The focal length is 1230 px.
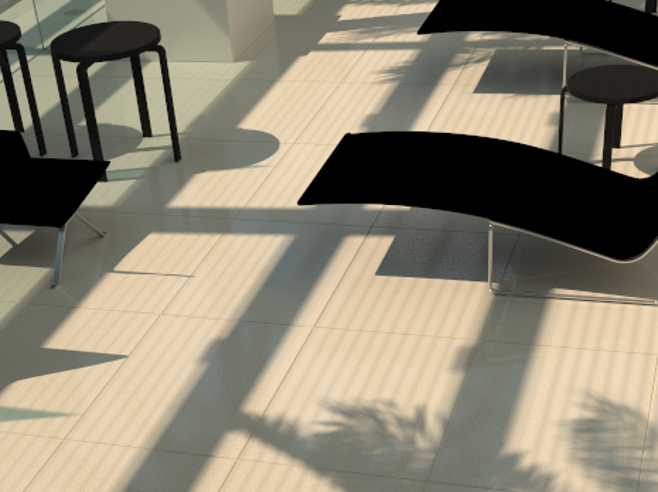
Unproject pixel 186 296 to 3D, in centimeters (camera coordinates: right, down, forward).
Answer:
(-75, 26, 652)

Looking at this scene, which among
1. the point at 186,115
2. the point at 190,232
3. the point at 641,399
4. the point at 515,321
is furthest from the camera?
the point at 186,115

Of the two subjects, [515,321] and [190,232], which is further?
[190,232]

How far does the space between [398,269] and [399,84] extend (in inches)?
111

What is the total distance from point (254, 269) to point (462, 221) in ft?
4.00

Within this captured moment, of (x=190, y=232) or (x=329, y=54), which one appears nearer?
(x=190, y=232)

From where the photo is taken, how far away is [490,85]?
29.5ft

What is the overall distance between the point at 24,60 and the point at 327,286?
2899mm

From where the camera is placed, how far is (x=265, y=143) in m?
8.34

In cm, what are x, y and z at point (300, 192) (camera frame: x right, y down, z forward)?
(-17, -30, 759)

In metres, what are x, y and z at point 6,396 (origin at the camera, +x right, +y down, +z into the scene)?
(-1.52, 0.70, 5.75)

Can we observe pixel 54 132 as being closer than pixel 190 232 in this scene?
No

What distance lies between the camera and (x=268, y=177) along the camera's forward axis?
7.84 metres

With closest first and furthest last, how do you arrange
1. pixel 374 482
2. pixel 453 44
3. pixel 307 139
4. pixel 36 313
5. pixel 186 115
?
1. pixel 374 482
2. pixel 36 313
3. pixel 307 139
4. pixel 186 115
5. pixel 453 44

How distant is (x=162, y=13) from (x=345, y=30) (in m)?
1.48

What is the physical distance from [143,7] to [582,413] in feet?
18.9

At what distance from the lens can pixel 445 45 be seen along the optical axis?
32.2ft

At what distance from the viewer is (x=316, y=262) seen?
676 centimetres

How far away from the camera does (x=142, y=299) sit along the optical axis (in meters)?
6.53

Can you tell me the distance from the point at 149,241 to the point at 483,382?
2.42 metres

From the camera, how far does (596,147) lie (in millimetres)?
7860

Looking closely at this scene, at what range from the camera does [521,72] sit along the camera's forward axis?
30.0 ft

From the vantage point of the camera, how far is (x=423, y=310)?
6201 mm
